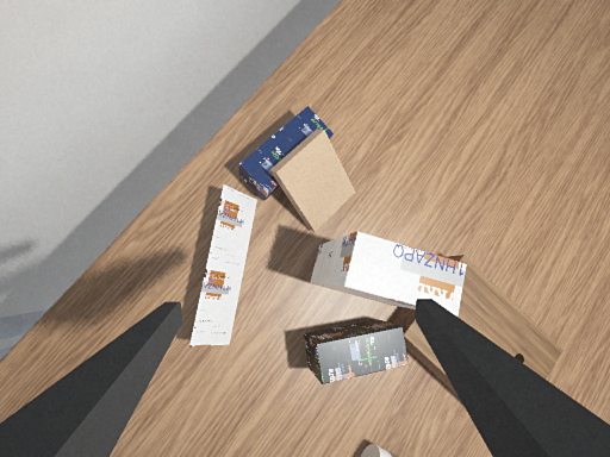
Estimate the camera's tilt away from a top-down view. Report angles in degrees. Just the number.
14
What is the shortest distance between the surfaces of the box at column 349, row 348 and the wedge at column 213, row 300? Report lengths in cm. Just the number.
7.6
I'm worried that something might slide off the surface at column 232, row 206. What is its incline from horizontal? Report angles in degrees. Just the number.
46
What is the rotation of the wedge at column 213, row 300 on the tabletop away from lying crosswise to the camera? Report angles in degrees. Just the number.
81
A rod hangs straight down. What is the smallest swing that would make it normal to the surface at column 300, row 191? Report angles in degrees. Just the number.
35
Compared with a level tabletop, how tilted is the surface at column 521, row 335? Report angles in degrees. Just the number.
0
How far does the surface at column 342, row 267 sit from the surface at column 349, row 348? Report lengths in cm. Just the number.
9.1
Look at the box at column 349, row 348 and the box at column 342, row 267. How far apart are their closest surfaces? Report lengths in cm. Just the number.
1.9
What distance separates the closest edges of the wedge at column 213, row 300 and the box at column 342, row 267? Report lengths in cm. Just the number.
7.4
